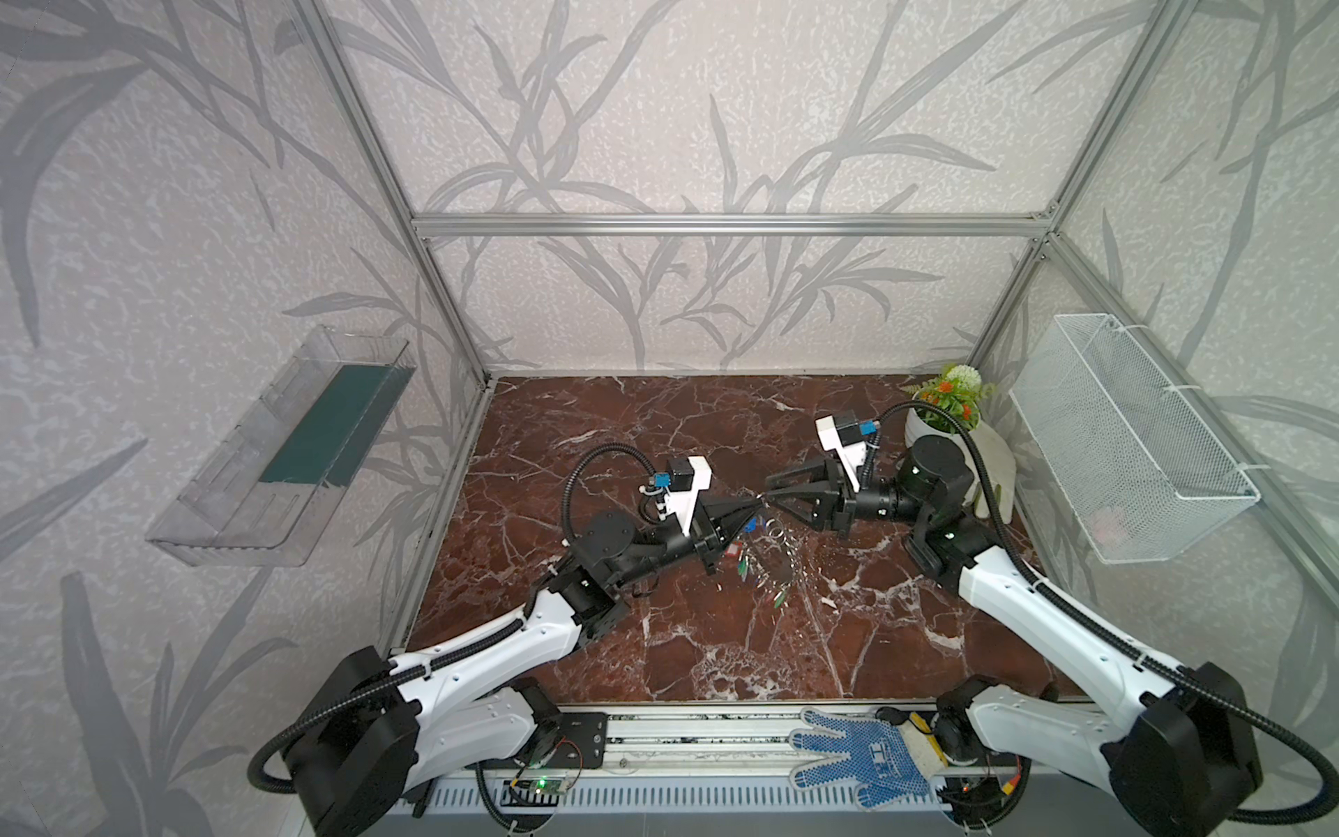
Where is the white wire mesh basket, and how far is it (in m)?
(1135, 487), 0.788 m
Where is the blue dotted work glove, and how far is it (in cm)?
(882, 764), 72.6 cm
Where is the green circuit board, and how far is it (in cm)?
(546, 784), 71.7 cm
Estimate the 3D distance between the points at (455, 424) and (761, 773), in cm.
93.3
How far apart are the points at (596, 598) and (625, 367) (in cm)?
76.5
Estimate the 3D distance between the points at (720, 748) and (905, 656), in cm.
32.8
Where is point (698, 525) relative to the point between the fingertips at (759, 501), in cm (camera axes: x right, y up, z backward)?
-7.7, -2.1, 5.2
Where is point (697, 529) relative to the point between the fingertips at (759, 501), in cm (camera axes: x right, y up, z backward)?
-7.9, -2.5, 5.0
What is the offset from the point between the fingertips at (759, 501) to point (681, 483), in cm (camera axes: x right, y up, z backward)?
-9.6, 3.2, 7.8
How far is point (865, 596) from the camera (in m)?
0.90
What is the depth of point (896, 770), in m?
0.72
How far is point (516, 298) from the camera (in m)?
1.12
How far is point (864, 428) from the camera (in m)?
0.59
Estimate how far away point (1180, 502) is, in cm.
60.6
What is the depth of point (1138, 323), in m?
0.80
